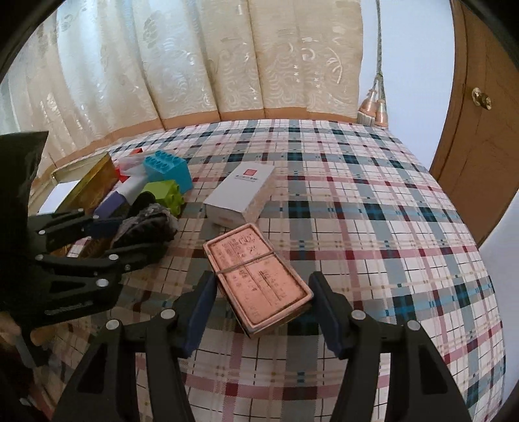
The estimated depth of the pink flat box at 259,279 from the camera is 0.111 metres.
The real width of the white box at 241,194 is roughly 0.050 metres.
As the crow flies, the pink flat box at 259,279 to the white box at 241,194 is 0.089 metres.
